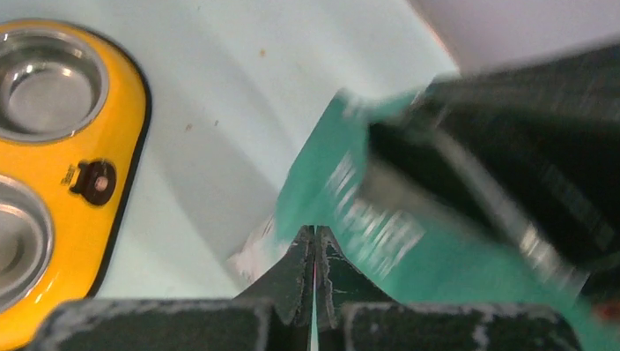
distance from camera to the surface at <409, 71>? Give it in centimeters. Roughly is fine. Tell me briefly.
The surface at <409, 71> is at a depth of 60 cm.
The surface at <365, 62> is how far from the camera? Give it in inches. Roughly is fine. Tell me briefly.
In this image, the depth of the surface at <365, 62> is roughly 23 in.
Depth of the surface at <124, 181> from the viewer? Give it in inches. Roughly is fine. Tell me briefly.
The surface at <124, 181> appears at a camera distance of 17 in.
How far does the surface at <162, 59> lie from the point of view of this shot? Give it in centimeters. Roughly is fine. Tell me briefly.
Relative to the camera, the surface at <162, 59> sits at a depth of 50 cm.
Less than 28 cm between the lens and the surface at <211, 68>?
No.
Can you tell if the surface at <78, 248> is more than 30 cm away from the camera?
Yes.
